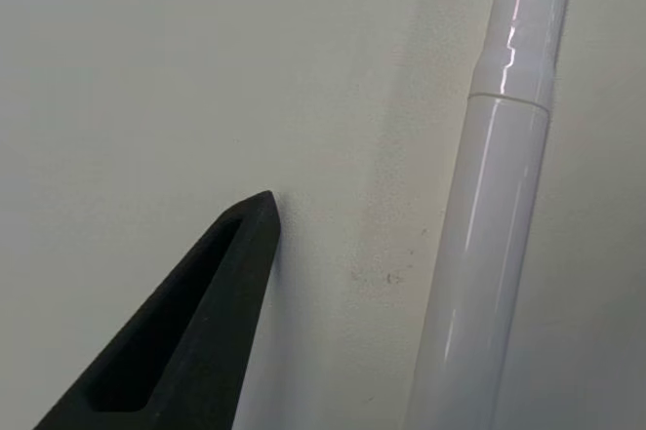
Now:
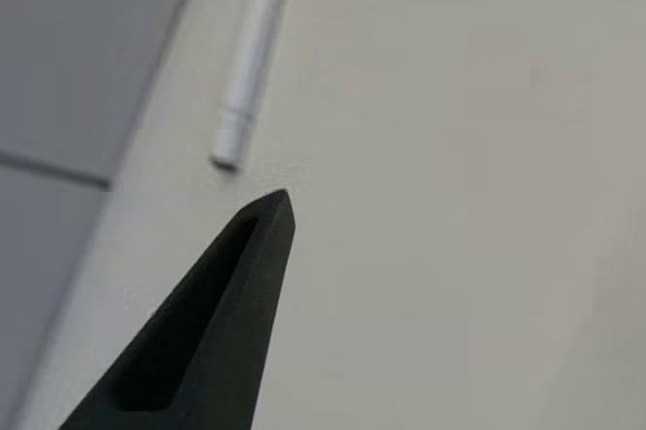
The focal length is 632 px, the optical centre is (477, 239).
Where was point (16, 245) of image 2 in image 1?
out of view
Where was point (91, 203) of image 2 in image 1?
out of view
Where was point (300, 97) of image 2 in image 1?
out of view
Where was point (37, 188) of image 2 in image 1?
out of view
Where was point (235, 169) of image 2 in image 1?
out of view
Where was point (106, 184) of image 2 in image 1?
out of view
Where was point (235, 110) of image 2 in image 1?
out of view
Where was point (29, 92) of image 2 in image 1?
out of view
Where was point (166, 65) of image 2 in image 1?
out of view
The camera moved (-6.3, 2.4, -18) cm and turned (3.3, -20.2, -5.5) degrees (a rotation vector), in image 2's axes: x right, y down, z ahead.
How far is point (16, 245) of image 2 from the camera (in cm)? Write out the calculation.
Same point in image 1: out of view, so can't triangulate
Depth by eye ≈ 40.2 cm
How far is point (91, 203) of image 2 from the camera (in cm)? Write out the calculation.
Same point in image 1: out of view, so can't triangulate
Depth by eye ≈ 43.5 cm
